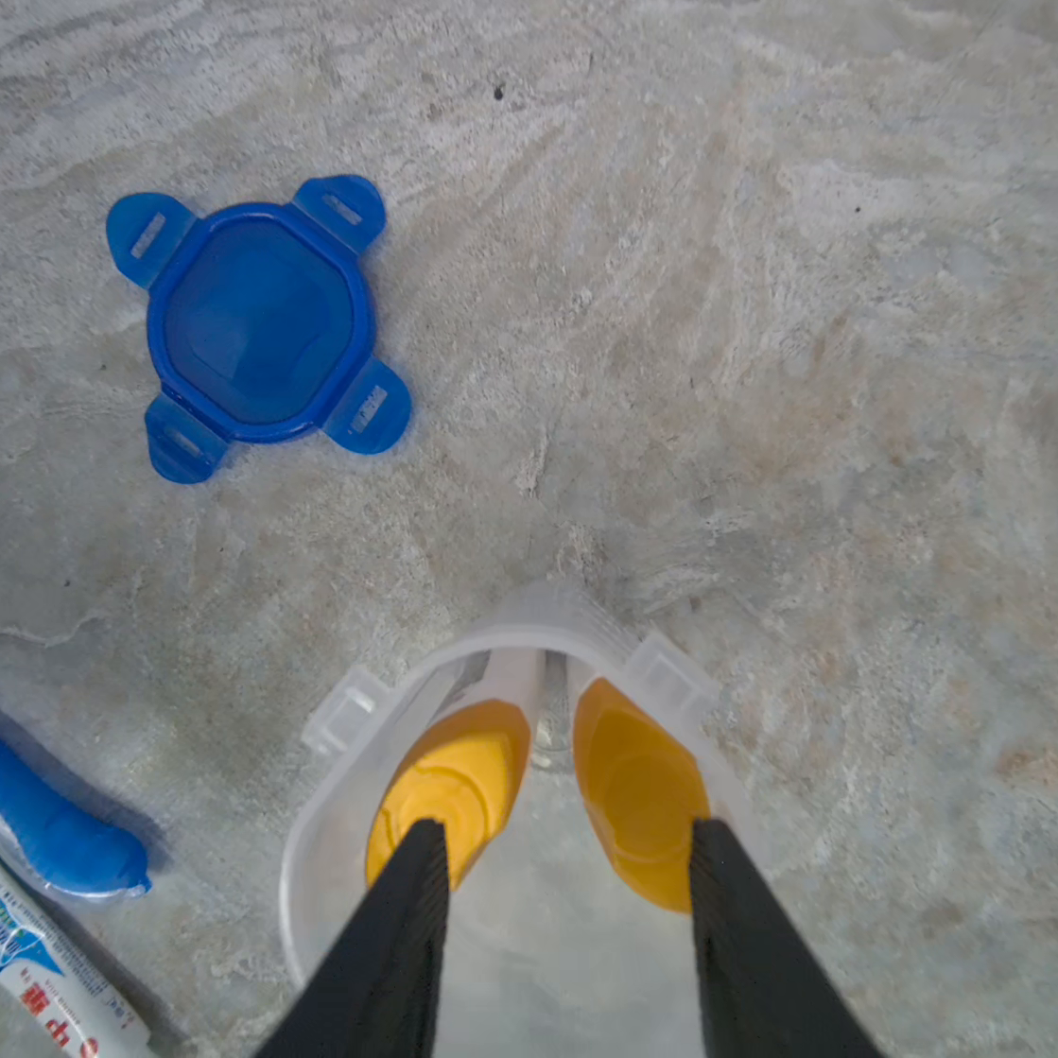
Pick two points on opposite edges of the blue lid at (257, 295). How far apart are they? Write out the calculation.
True size ≈ 8.6 cm
Edges: (243, 205), (281, 440)
Size in pixels = √((281 − 243)² + (440 − 205)²) = 238 px
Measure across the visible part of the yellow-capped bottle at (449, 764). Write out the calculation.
True size ≈ 2.3 cm
Edges: (413, 745), (514, 799)
Size in pixels = √((514 − 413)² + (799 − 745)²) = 115 px
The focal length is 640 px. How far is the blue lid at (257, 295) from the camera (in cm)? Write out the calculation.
Depth = focal length × true size ÷ size in pixels = 640 × 8.6 ÷ 238 = 23.1 cm
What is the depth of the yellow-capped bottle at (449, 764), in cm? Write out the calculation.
Depth = focal length × true size ÷ size in pixels = 640 × 2.3 ÷ 115 = 12.8 cm
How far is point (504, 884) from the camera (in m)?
0.25
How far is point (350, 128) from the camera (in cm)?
25.5
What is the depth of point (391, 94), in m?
0.26
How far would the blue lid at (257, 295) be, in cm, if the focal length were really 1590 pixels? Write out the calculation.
Depth = focal length × true size ÷ size in pixels = 1590 × 8.6 ÷ 238 = 57.5 cm
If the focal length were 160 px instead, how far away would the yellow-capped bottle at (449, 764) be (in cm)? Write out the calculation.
Depth = focal length × true size ÷ size in pixels = 160 × 2.3 ÷ 115 = 3.2 cm
